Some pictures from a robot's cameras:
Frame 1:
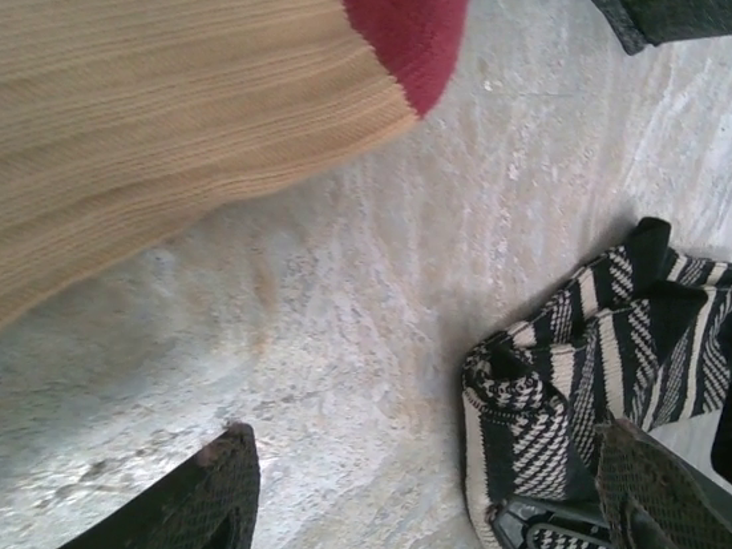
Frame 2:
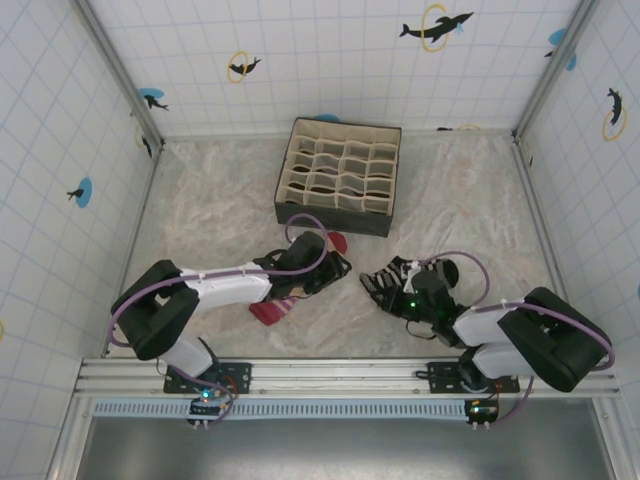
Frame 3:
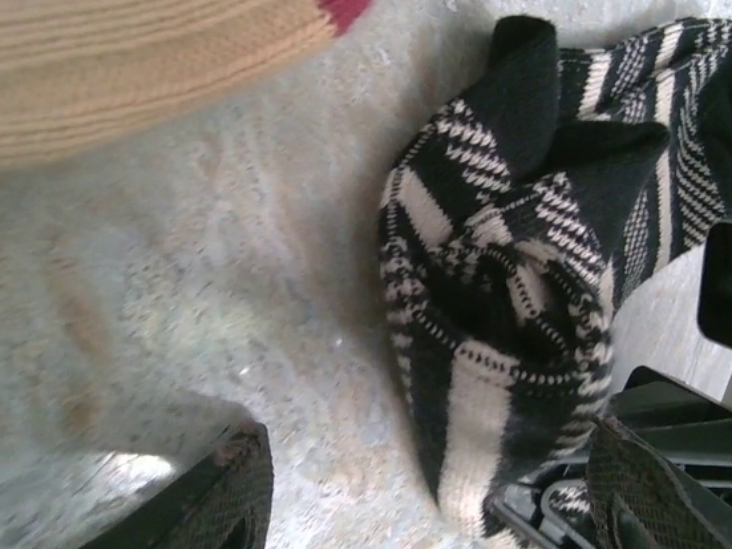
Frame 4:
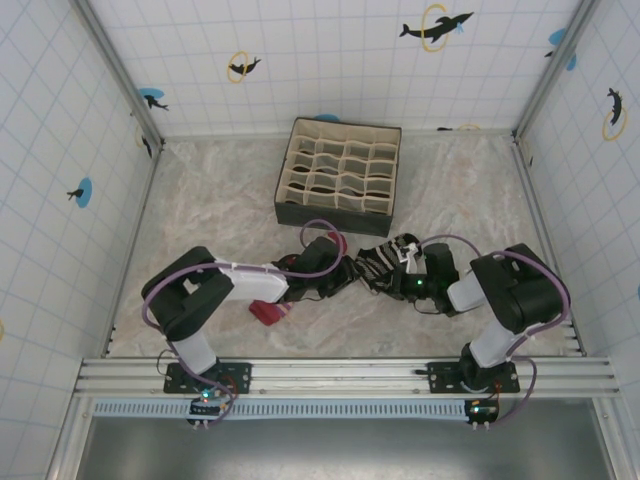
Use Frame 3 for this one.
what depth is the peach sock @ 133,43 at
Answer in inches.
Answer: Somewhere near 2.3 in.
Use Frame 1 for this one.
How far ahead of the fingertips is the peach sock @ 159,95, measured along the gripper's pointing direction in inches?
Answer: About 1.0 in, forward only.
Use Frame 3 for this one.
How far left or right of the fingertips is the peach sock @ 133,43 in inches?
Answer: Roughly 1.3 in left for the peach sock @ 133,43.
